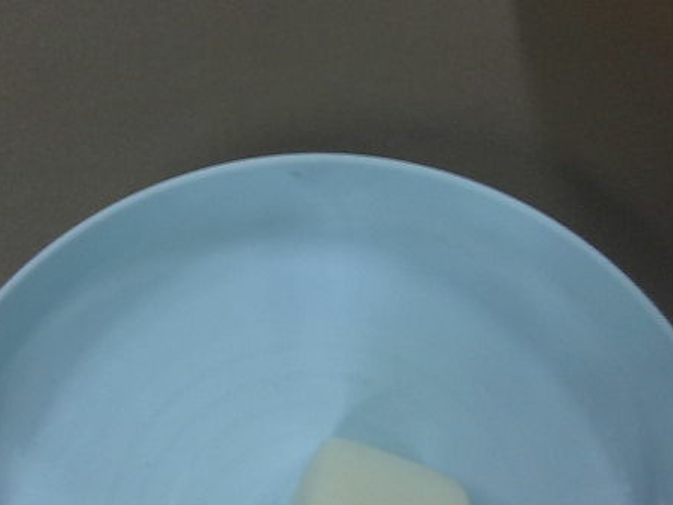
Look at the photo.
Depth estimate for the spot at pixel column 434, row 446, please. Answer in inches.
6.5 inches.
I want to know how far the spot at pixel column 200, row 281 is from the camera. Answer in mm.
161 millimetres.
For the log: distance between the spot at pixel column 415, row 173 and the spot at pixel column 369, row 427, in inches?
2.4 inches.
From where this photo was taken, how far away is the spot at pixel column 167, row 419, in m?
0.162 metres.
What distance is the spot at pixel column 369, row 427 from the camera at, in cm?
16.4 centimetres.
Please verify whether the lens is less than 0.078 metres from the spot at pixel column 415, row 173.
No.
